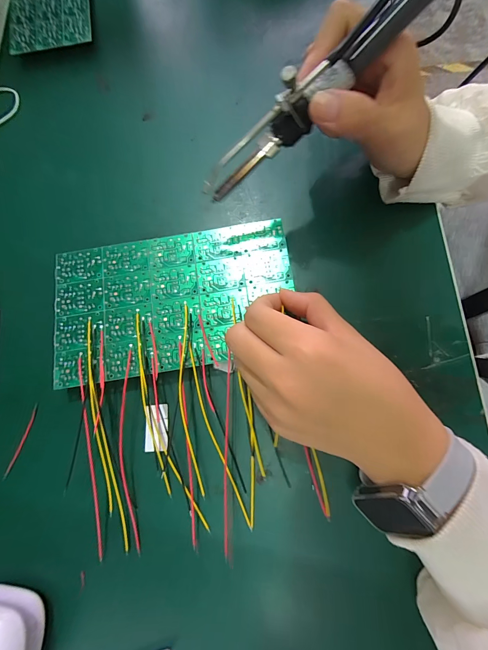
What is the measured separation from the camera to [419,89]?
165 millimetres

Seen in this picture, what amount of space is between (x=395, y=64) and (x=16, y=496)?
355 millimetres

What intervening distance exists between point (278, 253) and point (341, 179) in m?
0.094

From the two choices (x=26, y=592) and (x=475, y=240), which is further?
(x=475, y=240)

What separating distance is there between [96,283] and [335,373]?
0.612 feet

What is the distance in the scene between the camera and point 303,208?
247mm

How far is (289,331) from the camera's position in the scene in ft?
0.507

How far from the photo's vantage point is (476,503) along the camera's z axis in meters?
0.136

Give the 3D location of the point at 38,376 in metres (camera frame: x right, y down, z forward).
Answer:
(-0.149, 0.037, 0.239)

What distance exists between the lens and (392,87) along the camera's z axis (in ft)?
0.544

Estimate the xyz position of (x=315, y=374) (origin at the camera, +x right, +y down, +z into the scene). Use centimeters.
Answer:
(3.6, 2.4, 14.4)

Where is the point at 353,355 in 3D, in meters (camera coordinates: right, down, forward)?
(0.058, 0.015, 0.150)

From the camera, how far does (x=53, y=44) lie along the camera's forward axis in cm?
29.9

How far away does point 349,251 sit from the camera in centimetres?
23.2

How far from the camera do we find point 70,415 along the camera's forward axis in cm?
23.0

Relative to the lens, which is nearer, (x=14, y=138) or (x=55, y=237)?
(x=55, y=237)

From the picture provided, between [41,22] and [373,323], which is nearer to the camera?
[373,323]

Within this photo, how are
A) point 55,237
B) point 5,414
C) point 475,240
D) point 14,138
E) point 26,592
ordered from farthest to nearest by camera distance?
1. point 475,240
2. point 14,138
3. point 55,237
4. point 5,414
5. point 26,592

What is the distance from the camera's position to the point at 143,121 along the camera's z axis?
0.286m

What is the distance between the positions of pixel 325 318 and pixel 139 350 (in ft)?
0.430

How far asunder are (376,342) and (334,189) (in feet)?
0.443

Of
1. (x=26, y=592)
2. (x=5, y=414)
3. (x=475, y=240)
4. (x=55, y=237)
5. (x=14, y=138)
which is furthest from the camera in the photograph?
(x=475, y=240)

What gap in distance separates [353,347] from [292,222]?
0.436 feet
